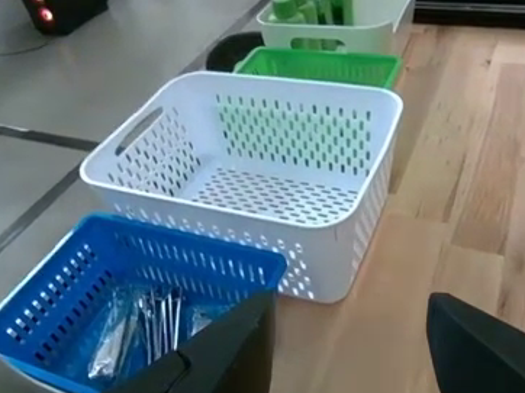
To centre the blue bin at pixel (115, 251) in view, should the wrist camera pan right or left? left
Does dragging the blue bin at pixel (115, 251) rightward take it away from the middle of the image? no
